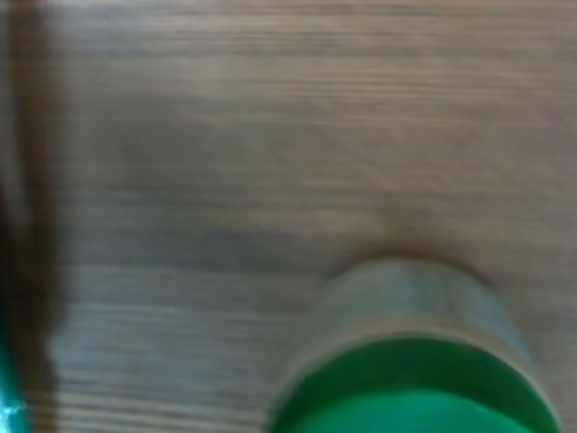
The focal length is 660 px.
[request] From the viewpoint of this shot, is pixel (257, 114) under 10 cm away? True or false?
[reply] False
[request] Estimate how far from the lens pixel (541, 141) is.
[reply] 18.1 cm
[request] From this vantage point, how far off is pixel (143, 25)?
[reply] 19.2 cm
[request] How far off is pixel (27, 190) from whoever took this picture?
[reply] 21.0 cm
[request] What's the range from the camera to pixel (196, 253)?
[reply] 20.6 cm
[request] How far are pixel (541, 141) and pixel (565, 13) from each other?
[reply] 3.4 cm
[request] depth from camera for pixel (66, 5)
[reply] 19.4 cm
